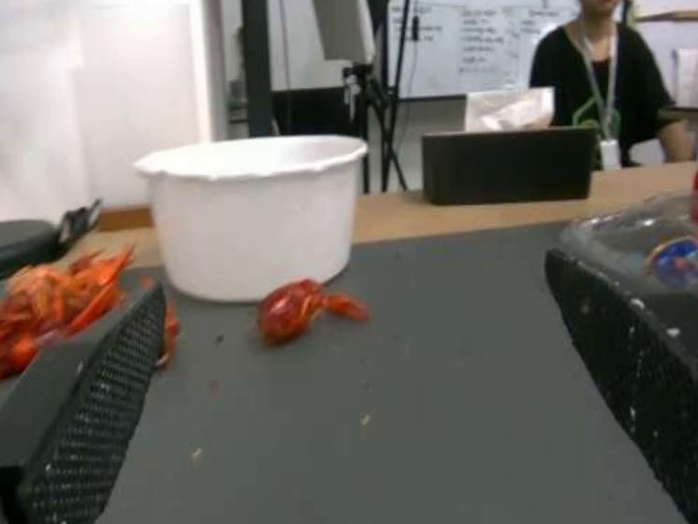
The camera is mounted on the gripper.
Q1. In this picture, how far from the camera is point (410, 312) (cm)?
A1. Along the camera's viewing axis, point (410, 312) is 37.1 centimetres out.

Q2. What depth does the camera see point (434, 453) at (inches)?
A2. The camera sees point (434, 453) at a depth of 9.3 inches.

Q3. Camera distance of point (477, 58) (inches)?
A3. The camera sees point (477, 58) at a depth of 101.6 inches.

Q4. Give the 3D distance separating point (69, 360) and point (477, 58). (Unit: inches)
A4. Taking depth into account, point (69, 360) and point (477, 58) are 108.2 inches apart.

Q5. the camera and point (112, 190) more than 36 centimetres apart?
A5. Yes.

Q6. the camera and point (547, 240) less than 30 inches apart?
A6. Yes.

